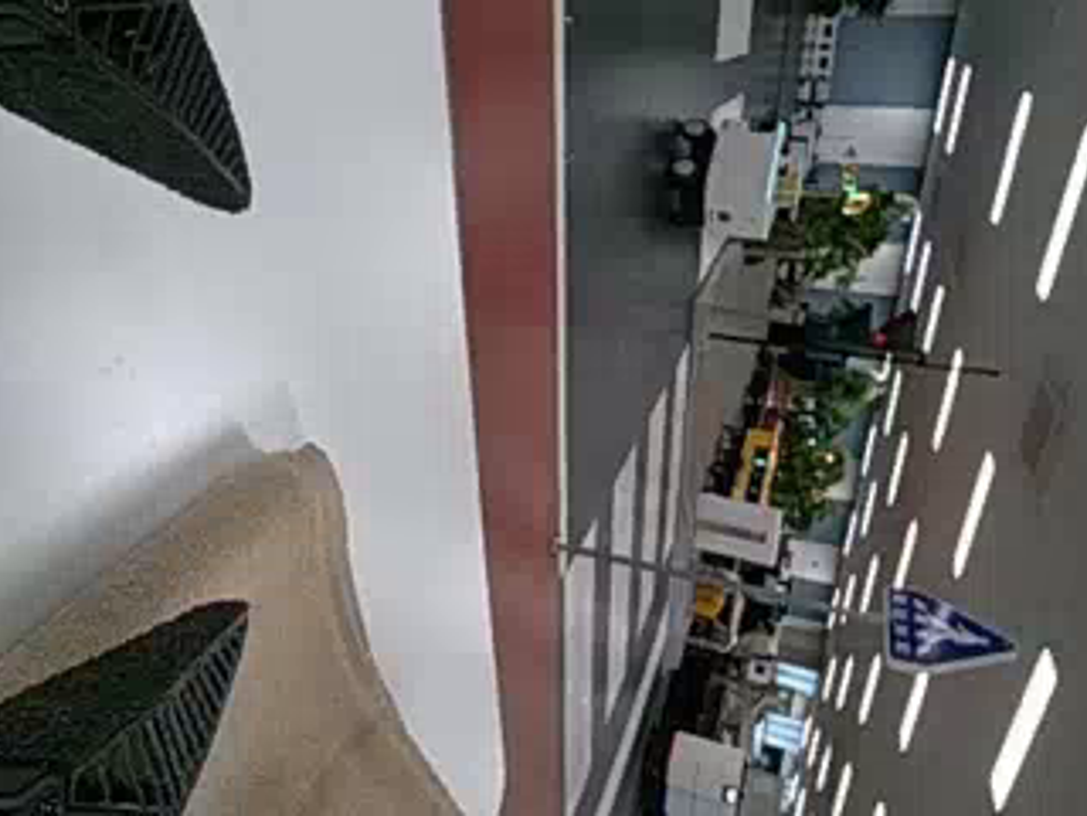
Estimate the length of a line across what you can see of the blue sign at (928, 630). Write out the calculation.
Real span ≈ 43.7 cm
Edge pixels: (888, 630), (996, 630)
Apparent span = 996 - 888 = 108 px
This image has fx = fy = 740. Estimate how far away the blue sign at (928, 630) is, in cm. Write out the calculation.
Depth = focal length · real span / apparent span = 740 · 43.7 / 108 = 299.4 cm
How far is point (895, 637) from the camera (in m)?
2.97
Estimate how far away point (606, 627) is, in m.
5.00
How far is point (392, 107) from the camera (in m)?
0.41
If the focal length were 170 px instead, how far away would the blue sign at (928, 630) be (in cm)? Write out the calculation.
Depth = focal length · real span / apparent span = 170 · 43.7 / 108 = 68.8 cm
